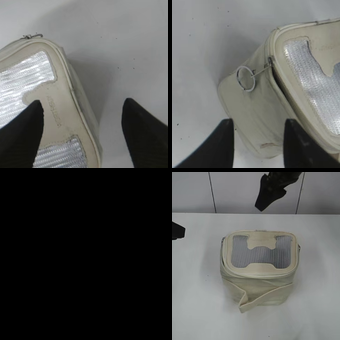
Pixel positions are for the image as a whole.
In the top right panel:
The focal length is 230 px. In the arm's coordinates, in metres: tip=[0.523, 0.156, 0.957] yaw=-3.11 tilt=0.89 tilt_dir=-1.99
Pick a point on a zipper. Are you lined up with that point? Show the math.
Zipper: pixel (276, 72)
Where the gripper would land if lowered vertically: (181, 156)
Gap right in the picture ≈ 0.053 m
Gap up in the picture ≈ 0.072 m
Picture right, in the arm's axes = (cos(yaw), sin(yaw)) = (cos(-3.11), sin(-3.11)) = (-1.000, -0.032)
Picture up, in the arm's axes = (-sin(yaw), cos(yaw)) = (0.032, -1.000)
Move = gap right × picture right + gap up × picture up = 0.053 × (-1.000, -0.032) + 0.072 × (0.032, -1.000) = (-0.051, -0.074) m
New position = tip + move = (0.523, 0.156) + (-0.051, -0.074) = (0.472, 0.082) m
Length of the move = √((-0.051)² + (-0.074)²) = 0.090 m
Lined up (within 0.02 m)? 0.090 ≥ 0.02, so no
